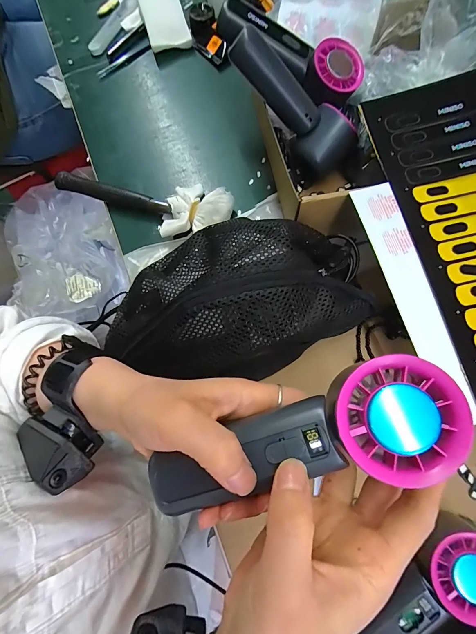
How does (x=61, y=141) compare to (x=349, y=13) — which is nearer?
(x=349, y=13)

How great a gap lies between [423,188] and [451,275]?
0.085m

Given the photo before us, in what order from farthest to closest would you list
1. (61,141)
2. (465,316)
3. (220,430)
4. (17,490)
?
1. (61,141)
2. (465,316)
3. (17,490)
4. (220,430)

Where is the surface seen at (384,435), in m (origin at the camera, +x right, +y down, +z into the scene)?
(0.066, 0.053, 0.141)

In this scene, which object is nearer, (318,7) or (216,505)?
(216,505)

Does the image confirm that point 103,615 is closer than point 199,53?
Yes

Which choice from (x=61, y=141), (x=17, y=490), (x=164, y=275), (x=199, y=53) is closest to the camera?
(x=17, y=490)

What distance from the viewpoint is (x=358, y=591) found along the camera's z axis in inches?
5.32

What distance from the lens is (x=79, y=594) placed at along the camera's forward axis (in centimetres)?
19.6

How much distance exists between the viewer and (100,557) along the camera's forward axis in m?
0.215

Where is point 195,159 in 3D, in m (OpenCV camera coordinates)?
(-0.054, -0.200, 0.394)

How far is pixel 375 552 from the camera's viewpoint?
0.473 ft

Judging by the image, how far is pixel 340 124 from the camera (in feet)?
1.055

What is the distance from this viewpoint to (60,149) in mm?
673

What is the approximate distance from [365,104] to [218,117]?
0.605ft

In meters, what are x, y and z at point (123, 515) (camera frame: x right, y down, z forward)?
(-0.092, 0.159, 0.250)

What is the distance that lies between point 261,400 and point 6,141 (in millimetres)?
752

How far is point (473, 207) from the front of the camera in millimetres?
268

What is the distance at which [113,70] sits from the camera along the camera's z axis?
0.436 meters

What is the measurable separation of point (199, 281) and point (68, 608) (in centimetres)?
24.7

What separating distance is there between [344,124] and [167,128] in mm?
224

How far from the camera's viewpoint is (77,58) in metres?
0.446

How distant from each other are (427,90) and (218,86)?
0.847 feet
